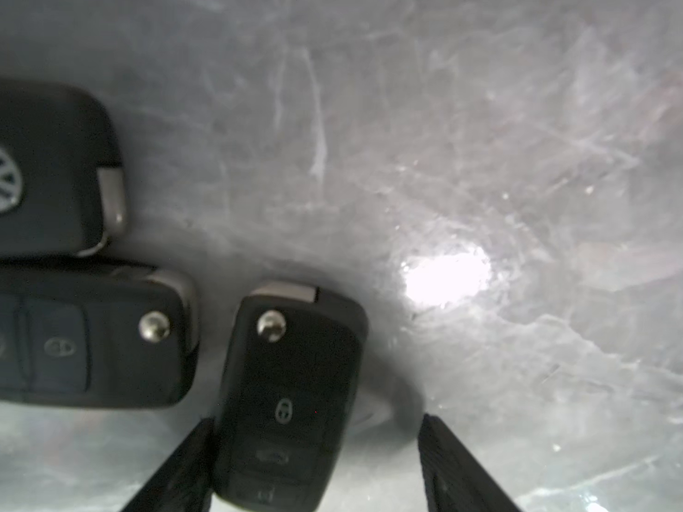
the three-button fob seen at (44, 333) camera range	6.4 centimeters.
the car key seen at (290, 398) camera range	7.4 centimeters.
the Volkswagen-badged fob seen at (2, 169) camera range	5.7 centimeters.
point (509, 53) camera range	7.3 centimeters.
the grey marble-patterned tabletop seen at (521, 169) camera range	8.0 centimeters.
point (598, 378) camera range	9.9 centimeters.
